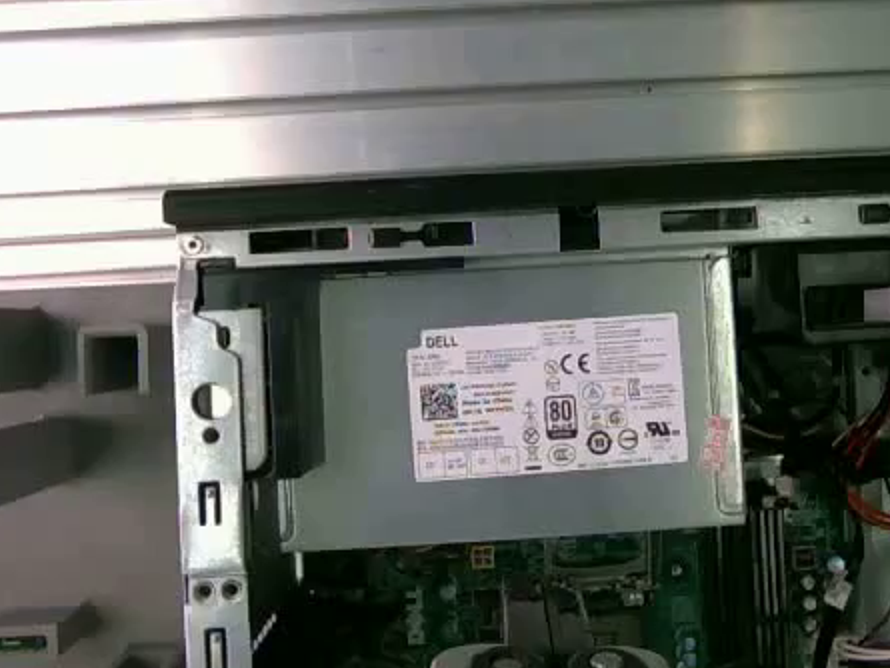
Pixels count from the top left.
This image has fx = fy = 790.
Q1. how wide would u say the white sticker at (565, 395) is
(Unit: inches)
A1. 1.7 in.

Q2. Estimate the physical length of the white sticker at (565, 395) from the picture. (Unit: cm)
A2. 7.6 cm.

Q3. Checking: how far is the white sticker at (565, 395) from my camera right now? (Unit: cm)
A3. 22.3 cm.

